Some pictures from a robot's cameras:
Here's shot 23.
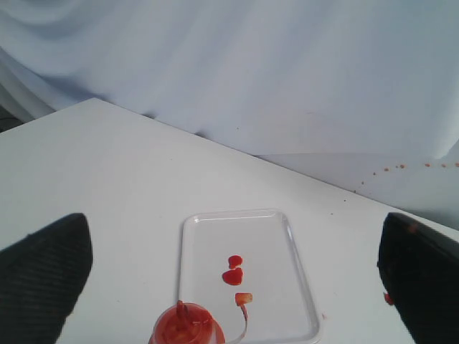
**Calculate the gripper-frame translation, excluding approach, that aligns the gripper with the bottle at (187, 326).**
0.035 meters left and 0.163 meters down

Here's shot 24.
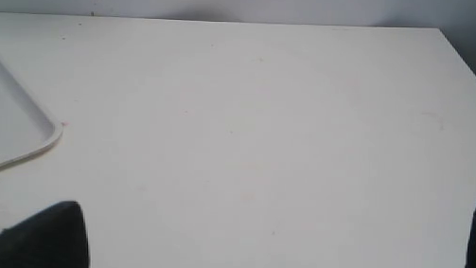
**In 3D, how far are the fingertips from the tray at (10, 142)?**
0.394 meters

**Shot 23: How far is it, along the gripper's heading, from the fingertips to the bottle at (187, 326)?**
0.130 meters

